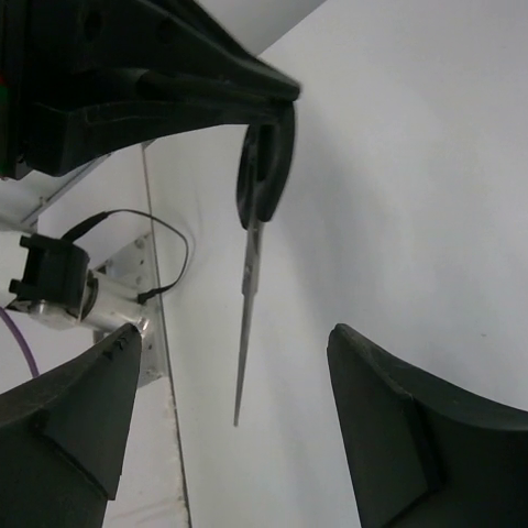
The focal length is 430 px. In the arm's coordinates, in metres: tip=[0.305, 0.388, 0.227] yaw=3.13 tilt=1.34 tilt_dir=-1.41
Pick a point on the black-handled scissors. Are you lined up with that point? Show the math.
Black-handled scissors: at (267, 151)
Spot straight below the gripper: (233, 334)
Offset right in the image ≈ 0.004 m
Offset up in the image ≈ 0.094 m
Image right, in the arm's axes = (cos(yaw), sin(yaw)) = (cos(3.13), sin(3.13)) = (-1.000, 0.012)
Image up, in the arm's axes = (-sin(yaw), cos(yaw)) = (-0.012, -1.000)
Move = offset right * image right + offset up * image up = 0.004 * (-1.000, 0.012) + 0.094 * (-0.012, -1.000) = (-0.005, -0.094) m
Target = tip + move = (0.305, 0.388) + (-0.005, -0.094) = (0.300, 0.294) m
Distance to move = sqrt((-0.005)^2 + (-0.094)^2) = 0.094 m
Lined up (within 0.02 m)? 0.094 >= 0.02, so no
